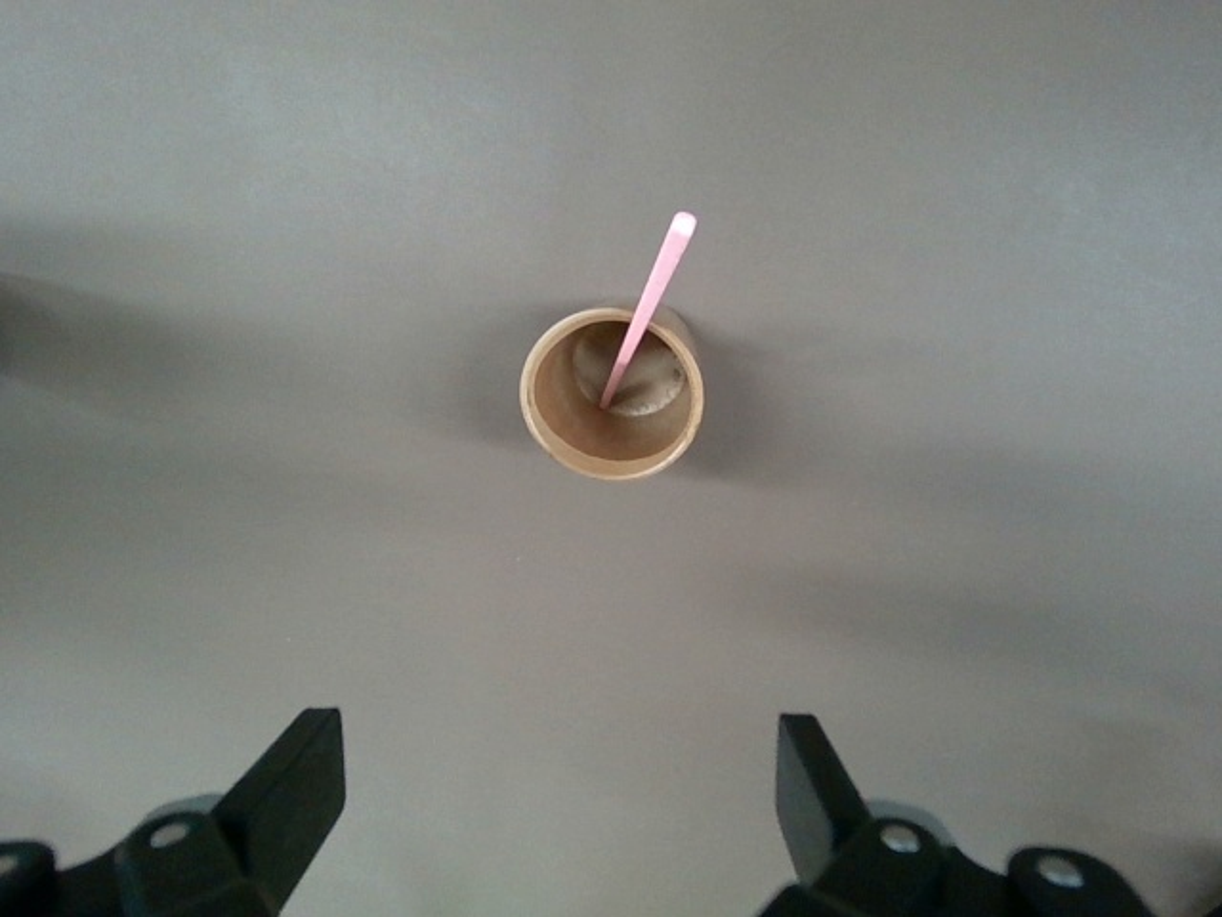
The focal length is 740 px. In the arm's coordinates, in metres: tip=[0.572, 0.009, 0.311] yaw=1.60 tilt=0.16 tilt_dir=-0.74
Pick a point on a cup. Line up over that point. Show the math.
Cup: at (631, 440)
Spot straight below the gripper: (648, 443)
Gap right in the image ≈ -0.006 m
Gap up in the image ≈ 0.015 m
Image right, in the arm's axes = (cos(yaw), sin(yaw)) = (cos(1.60), sin(1.60)) = (-0.029, 1.000)
Image up, in the arm's axes = (-sin(yaw), cos(yaw)) = (-1.000, -0.029)
Move = gap right × image right + gap up × image up = -0.006 × (-0.029, 1.000) + 0.015 × (-1.000, -0.029) = (-0.015, -0.006) m
New position = tip + move = (0.572, 0.009) + (-0.015, -0.006) = (0.557, 0.003) m
Distance to move = √((-0.015)² + (-0.006)²) = 0.016 m
Lined up to begin with (within 0.02 m)? 0.016 < 0.02, so yes
